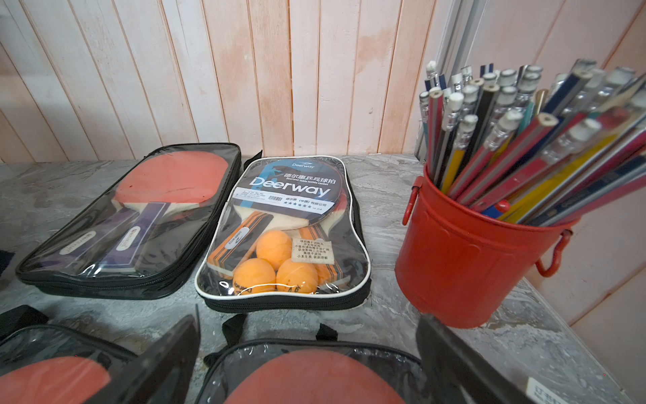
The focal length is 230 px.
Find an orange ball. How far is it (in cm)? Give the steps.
Position in the image: (297, 276)
Edge pixels: (276, 274), (317, 277)
Apparent size = sqrt((317 - 276)^2 + (277 - 274)^2) = 41 px
Physical size: about 3.9 cm
Depth = focal length * physical size / apparent size = 230 * 3.9 / 41 = 21.9 cm
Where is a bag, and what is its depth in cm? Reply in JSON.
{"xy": [126, 250], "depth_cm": 24.0}
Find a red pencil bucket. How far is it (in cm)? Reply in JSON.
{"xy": [467, 256], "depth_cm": 16.1}
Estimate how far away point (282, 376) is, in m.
0.156
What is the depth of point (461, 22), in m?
0.364
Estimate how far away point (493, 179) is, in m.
0.125
